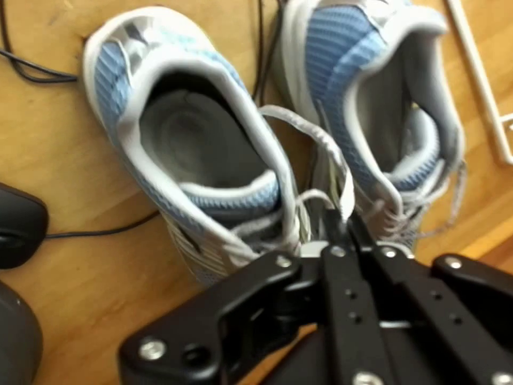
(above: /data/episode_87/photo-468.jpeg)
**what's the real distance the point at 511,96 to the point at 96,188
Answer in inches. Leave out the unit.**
15.1

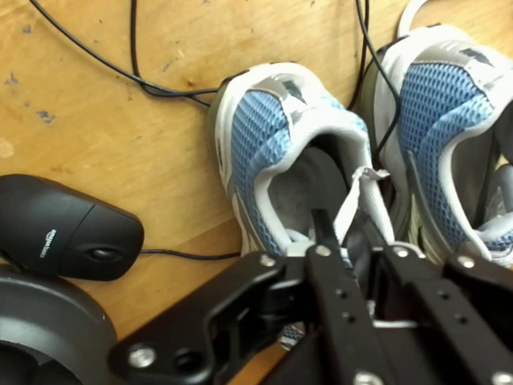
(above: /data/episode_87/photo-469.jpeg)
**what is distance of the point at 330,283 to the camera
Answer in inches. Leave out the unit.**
4.0

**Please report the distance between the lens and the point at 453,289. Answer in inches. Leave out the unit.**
3.9

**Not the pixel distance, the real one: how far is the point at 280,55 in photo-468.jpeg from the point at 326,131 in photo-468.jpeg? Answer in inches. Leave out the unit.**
2.4

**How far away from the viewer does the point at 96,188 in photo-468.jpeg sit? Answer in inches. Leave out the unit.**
11.1

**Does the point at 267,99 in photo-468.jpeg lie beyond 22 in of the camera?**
no

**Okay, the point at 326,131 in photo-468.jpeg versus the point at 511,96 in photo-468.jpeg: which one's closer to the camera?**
point at 326,131 in photo-468.jpeg

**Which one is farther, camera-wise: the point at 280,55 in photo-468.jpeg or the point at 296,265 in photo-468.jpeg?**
point at 280,55 in photo-468.jpeg

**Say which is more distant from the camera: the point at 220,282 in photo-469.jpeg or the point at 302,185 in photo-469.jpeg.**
point at 302,185 in photo-469.jpeg

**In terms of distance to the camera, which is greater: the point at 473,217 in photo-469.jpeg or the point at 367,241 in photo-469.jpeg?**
point at 473,217 in photo-469.jpeg

